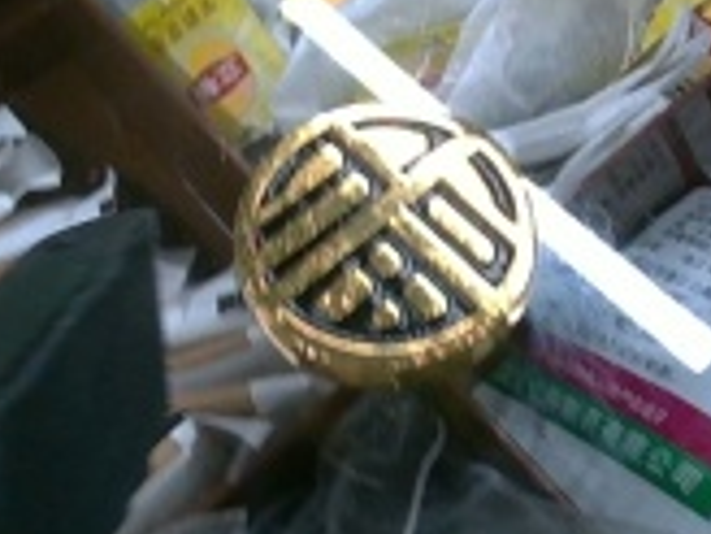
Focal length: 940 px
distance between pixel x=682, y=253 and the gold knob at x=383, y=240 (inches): 3.2
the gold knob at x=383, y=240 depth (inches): 4.0
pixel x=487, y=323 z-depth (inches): 3.8
